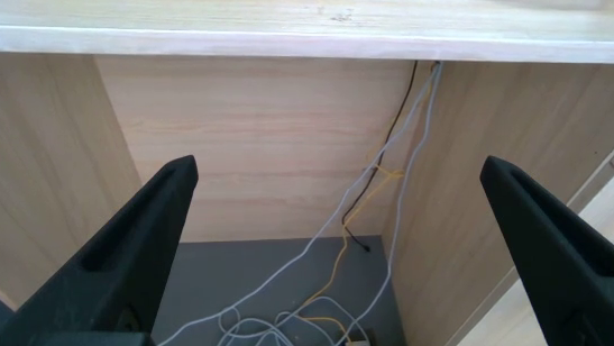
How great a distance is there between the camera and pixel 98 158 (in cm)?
77.4

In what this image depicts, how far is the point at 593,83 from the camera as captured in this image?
0.443 m

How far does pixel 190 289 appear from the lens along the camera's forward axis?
3.644 feet

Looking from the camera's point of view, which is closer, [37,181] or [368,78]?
[37,181]

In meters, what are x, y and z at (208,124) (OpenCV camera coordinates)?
(-0.238, -0.114, 0.900)

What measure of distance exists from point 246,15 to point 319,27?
59mm

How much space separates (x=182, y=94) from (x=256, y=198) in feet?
1.278

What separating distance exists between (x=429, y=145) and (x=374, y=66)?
0.225m

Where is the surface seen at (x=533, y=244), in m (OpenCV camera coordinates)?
(0.063, 0.020, 0.102)

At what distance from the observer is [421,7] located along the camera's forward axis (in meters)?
0.324

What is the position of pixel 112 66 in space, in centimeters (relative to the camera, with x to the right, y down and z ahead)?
(-39.9, -21.6, 77.2)

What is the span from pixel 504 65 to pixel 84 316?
67.5 centimetres

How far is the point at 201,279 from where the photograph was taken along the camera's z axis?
1.130 metres

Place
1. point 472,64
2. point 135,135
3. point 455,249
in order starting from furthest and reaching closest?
point 135,135 → point 455,249 → point 472,64

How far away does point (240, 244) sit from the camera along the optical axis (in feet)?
3.976

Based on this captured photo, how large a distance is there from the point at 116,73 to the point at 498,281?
2.770ft

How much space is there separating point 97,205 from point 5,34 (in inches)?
21.80

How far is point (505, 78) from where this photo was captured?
23.65 inches

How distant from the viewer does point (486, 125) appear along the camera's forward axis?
0.656m

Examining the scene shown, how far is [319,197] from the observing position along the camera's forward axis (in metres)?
1.116

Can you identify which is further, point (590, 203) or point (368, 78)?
point (368, 78)

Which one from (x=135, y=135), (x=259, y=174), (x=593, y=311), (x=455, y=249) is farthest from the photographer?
(x=259, y=174)

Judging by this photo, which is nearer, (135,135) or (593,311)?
(593,311)
